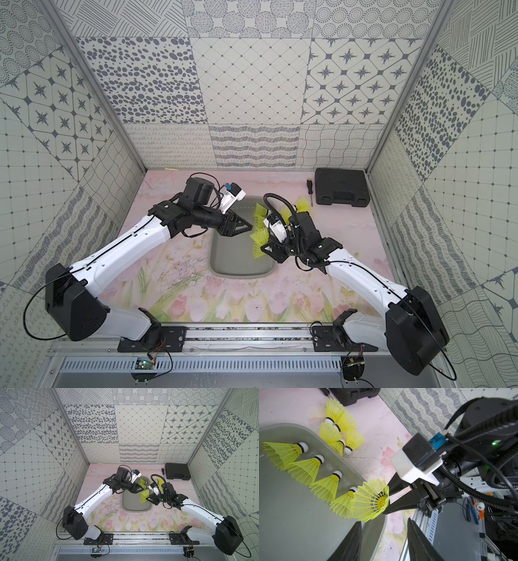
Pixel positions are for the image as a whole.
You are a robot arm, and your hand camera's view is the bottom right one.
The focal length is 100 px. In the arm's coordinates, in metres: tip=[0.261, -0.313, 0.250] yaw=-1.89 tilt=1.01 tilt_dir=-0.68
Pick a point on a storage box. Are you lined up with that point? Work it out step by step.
Storage box: at (282, 514)
Going straight down, the gripper lands at: (342, 523)
Error right in the picture ≈ -0.131 m
Error up in the picture ≈ 0.018 m
Picture right, in the arm's axes = (cos(yaw), sin(yaw)) = (cos(-1.89), sin(-1.89)) = (-0.314, -0.949)
Picture up, in the arm's axes = (-sin(yaw), cos(yaw)) = (0.949, -0.314)
Move = error right × picture right + error up × picture up = -0.131 × (-0.314, -0.949) + 0.018 × (0.949, -0.314) = (0.058, 0.119) m
Target = tip + move = (0.261, -0.313) + (0.058, 0.119) = (0.319, -0.194) m
Distance to move = √(0.058² + 0.119²) = 0.132 m
Lined up (within 0.02 m)? 0.132 ≥ 0.02, so no
